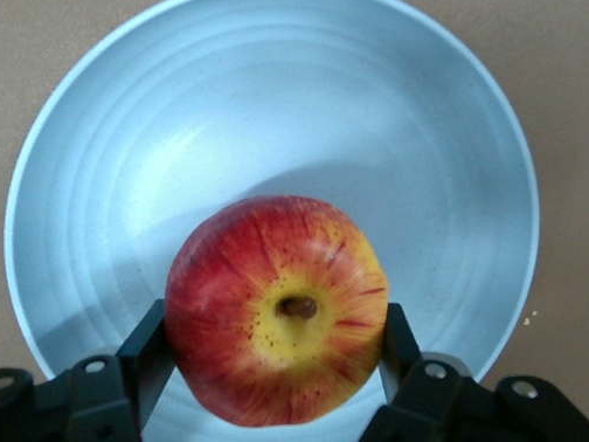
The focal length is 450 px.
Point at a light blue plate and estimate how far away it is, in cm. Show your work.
Location: (311, 85)
Edge pixels: (13, 175), (534, 176)
Apparent size = √((534 − 13)² + (176 − 175)²) = 521 px
Real size ≈ 18.8 cm
Depth = focal length × real size ÷ apparent size = 450 × 18.8 ÷ 521 = 16.2 cm
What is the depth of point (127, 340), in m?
0.126
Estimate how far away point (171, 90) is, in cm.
17.1
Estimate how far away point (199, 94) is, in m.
0.175
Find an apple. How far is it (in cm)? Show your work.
Location: (277, 287)
Edge pixels: (165, 311), (386, 311)
Apparent size = 386 − 165 = 221 px
Real size ≈ 6.6 cm
Depth = focal length × real size ÷ apparent size = 450 × 6.6 ÷ 221 = 13.4 cm
